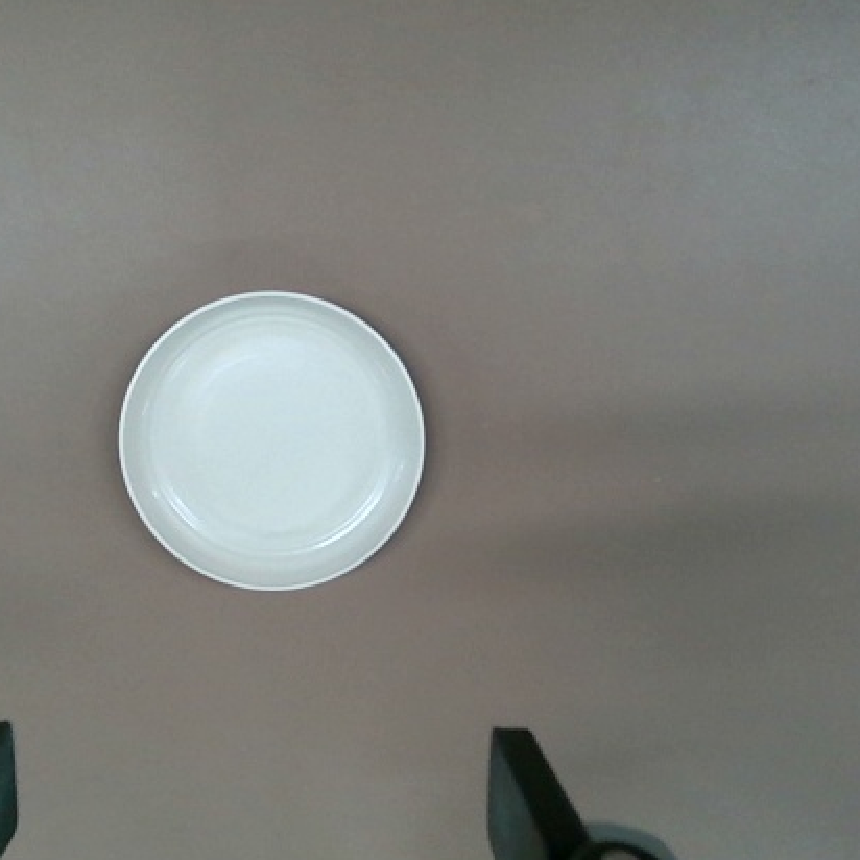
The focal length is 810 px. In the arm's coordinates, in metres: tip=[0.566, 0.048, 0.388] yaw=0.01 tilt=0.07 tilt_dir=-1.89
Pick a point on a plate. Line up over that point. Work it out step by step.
Plate: at (272, 416)
Spot straight below the gripper: (303, 436)
Gap right in the image: about -0.020 m
Gap up in the image: about 0.013 m
Image right, in the arm's axes = (cos(yaw), sin(yaw)) = (cos(0.01), sin(0.01)) = (1.000, 0.010)
Image up, in the arm's axes = (-sin(yaw), cos(yaw)) = (-0.010, 1.000)
Move = gap right * image right + gap up * image up = -0.020 * (1.000, 0.010) + 0.013 * (-0.010, 1.000) = (-0.020, 0.013) m
New position = tip + move = (0.566, 0.048) + (-0.020, 0.013) = (0.546, 0.061) m
Length of the move = sqrt((-0.020)^2 + 0.013^2) = 0.024 m
Lined up before the move (within 0.02 m)? 0.024 >= 0.02, so no
